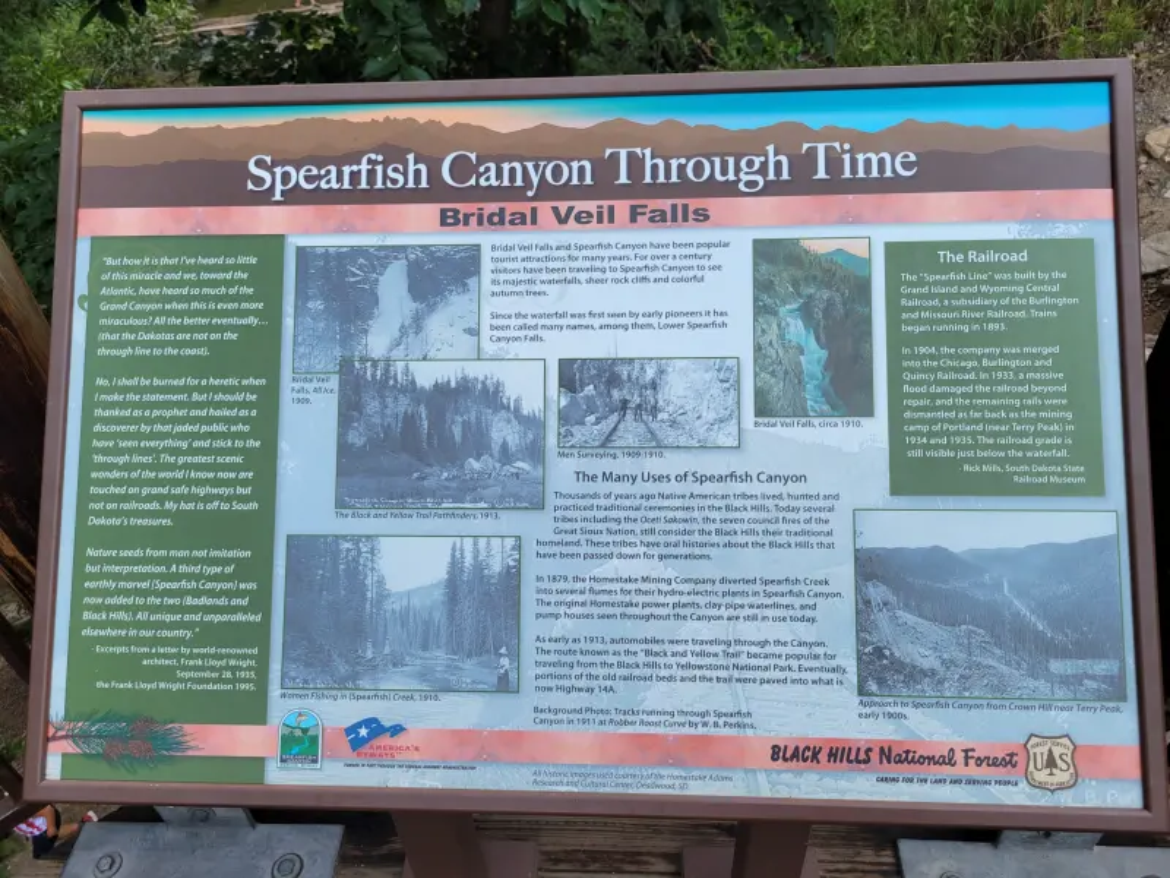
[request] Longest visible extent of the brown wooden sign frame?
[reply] about 37.7 inches
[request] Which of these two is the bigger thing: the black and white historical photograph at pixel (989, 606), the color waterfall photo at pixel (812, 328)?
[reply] the black and white historical photograph
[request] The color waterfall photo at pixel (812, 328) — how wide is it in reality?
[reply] about 4.1 inches
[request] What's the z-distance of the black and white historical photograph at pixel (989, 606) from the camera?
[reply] about 32.7 inches
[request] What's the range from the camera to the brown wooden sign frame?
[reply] about 32.9 inches
